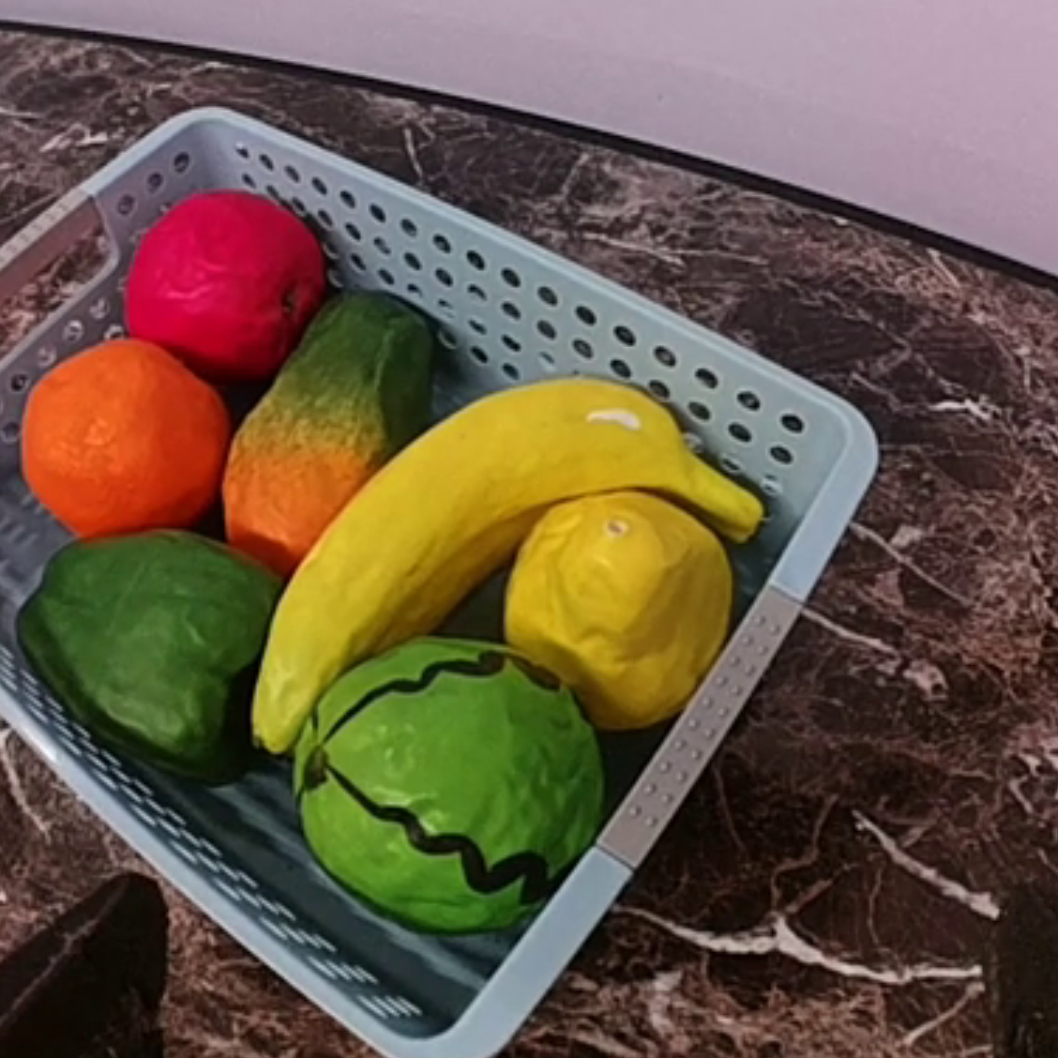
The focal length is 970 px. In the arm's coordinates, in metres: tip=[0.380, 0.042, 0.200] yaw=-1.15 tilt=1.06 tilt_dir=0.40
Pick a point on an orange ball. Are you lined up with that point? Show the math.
Orange ball: at (125, 434)
Spot straight below the gripper: (559, 1019)
Error right in the picture ≈ -0.140 m
Error up in the picture ≈ 0.158 m
Picture right, in the arm's axes = (cos(yaw), sin(yaw)) = (cos(-1.15), sin(-1.15)) = (0.408, -0.913)
Picture up, in the arm's axes = (-sin(yaw), cos(yaw)) = (0.913, 0.408)
Move = error right × picture right + error up × picture up = -0.140 × (0.408, -0.913) + 0.158 × (0.913, 0.408) = (0.087, 0.192) m
Goal = tip + move = (0.380, 0.042) + (0.087, 0.192) = (0.467, 0.234) m
Length of the move = √(0.087² + 0.192²) = 0.211 m
Lined up (within 0.02 m)? 0.211 ≥ 0.02, so no
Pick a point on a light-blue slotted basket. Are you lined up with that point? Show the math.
Light-blue slotted basket: at (702, 727)
Spot straight below the gripper: (559, 1019)
Error right in the picture ≈ 0.031 m
Error up in the picture ≈ 0.065 m
Picture right, in the arm's axes = (cos(yaw), sin(yaw)) = (cos(-1.15), sin(-1.15)) = (0.408, -0.913)
Picture up, in the arm's axes = (-sin(yaw), cos(yaw)) = (0.913, 0.408)
Move = error right × picture right + error up × picture up = 0.031 × (0.408, -0.913) + 0.065 × (0.913, 0.408) = (0.072, -0.002) m
Goal = tip + move = (0.380, 0.042) + (0.072, -0.002) = (0.452, 0.040) m
Length of the move = √(0.072² + (-0.002)²) = 0.072 m
Lined up (within 0.02 m)? 0.072 ≥ 0.02, so no
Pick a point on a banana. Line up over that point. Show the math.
Banana: at (462, 521)
Spot straight below the gripper: (559, 1019)
Error right in the picture ≈ -0.029 m
Error up in the picture ≈ 0.131 m
Picture right, in the arm's axes = (cos(yaw), sin(yaw)) = (cos(-1.15), sin(-1.15)) = (0.408, -0.913)
Picture up, in the arm's axes = (-sin(yaw), cos(yaw)) = (0.913, 0.408)
Move = error right × picture right + error up × picture up = -0.029 × (0.408, -0.913) + 0.131 × (0.913, 0.408) = (0.108, 0.080) m
Goal = tip + move = (0.380, 0.042) + (0.108, 0.080) = (0.488, 0.122) m
Length of the move = √(0.108² + 0.080²) = 0.134 m
Lined up before the move (within 0.02 m)? 0.134 ≥ 0.02, so no
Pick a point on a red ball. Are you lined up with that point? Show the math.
Red ball: at (223, 282)
Spot straight below the gripper: (559, 1019)
Error right in the picture ≈ -0.121 m
Error up in the picture ≈ 0.223 m
Picture right, in the arm's axes = (cos(yaw), sin(yaw)) = (cos(-1.15), sin(-1.15)) = (0.408, -0.913)
Picture up, in the arm's axes = (-sin(yaw), cos(yaw)) = (0.913, 0.408)
Move = error right × picture right + error up × picture up = -0.121 × (0.408, -0.913) + 0.223 × (0.913, 0.408) = (0.154, 0.201) m
Goal = tip + move = (0.380, 0.042) + (0.154, 0.201) = (0.534, 0.243) m
Length of the move = √(0.154² + 0.201²) = 0.253 m
Lined up (within 0.02 m)? 0.253 ≥ 0.02, so no
